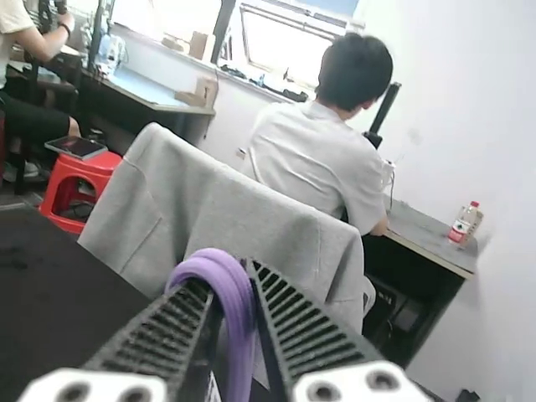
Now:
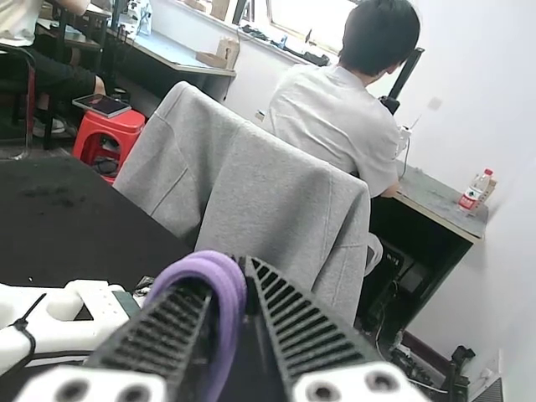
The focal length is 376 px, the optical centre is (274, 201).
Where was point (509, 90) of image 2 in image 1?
[488, 122]
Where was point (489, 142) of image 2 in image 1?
[472, 174]
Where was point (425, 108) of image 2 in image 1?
[408, 142]
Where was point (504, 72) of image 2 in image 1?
[482, 105]
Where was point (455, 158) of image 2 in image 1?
[439, 190]
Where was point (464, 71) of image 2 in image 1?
[442, 105]
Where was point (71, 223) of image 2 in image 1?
[23, 290]
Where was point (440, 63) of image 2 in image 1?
[419, 97]
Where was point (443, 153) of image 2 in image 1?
[427, 186]
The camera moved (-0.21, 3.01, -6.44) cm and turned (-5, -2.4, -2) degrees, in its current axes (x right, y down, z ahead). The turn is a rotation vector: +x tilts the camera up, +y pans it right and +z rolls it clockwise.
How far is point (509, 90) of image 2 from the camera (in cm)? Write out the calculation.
Match in image 1: (488, 122)
Lens distortion: small
Without the rotation = (488, 122) rotated by (5, 2.4, 2) degrees = (518, 93)
Disparity in x = 518 - 509 = 9 px, too small to triangulate
Estimated depth ≈ 171.9 cm
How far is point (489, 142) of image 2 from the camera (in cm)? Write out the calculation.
Match in image 1: (472, 174)
Lens distortion: small
Without the rotation = (472, 174) rotated by (5, 2.4, 2) degrees = (496, 147)
Disparity in x = 496 - 489 = 7 px, too small to triangulate
Estimated depth ≈ 179.3 cm
